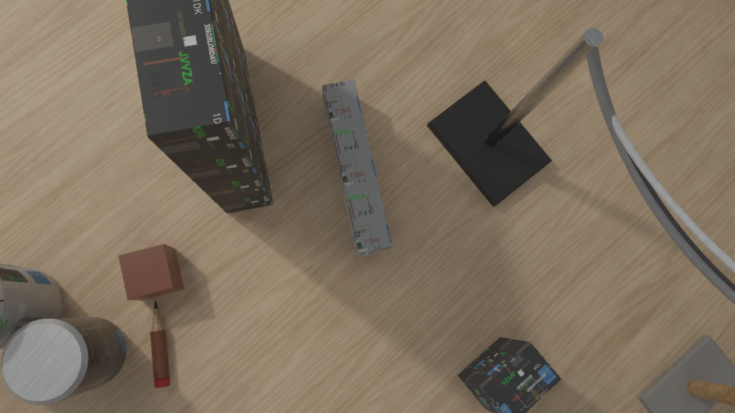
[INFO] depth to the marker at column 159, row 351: 60.9 centimeters.
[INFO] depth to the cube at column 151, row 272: 59.2 centimeters.
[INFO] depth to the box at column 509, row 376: 54.7 centimeters.
